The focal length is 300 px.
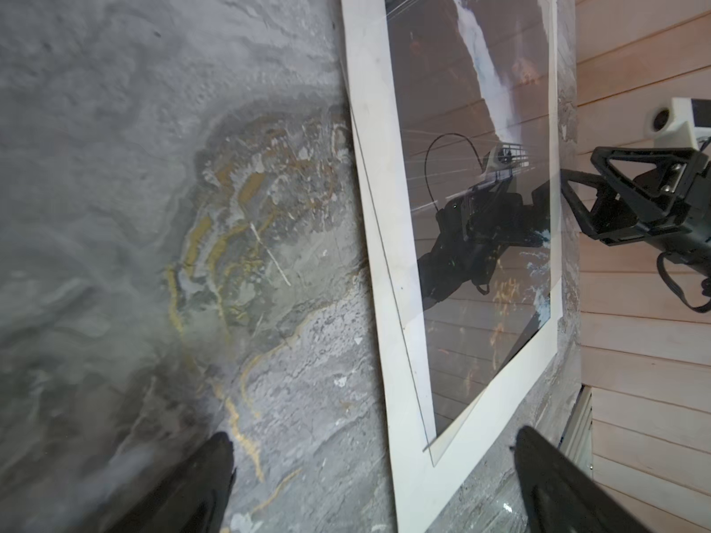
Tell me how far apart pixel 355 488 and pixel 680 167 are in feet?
1.208

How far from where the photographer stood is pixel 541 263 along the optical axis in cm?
31.4

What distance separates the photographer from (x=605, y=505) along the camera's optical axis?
0.192 ft

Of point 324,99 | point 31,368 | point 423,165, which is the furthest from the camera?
point 423,165

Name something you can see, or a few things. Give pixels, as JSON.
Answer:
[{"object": "clear sheet", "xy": [420, 392]}]

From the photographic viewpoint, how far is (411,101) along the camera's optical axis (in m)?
0.161

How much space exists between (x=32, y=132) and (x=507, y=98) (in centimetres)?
28.0

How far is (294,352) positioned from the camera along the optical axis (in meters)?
0.122

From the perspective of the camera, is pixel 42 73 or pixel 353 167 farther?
pixel 353 167

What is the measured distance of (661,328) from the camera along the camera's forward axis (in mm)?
443

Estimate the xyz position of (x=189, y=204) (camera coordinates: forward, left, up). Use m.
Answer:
(0.097, 0.051, 0.018)

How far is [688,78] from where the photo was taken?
1.208 ft

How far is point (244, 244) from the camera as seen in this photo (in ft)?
0.354

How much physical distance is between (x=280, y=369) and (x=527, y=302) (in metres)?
0.264

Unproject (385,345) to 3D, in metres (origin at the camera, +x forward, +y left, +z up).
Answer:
(0.153, -0.015, -0.039)

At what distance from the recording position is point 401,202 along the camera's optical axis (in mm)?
158

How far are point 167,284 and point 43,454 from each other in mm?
46
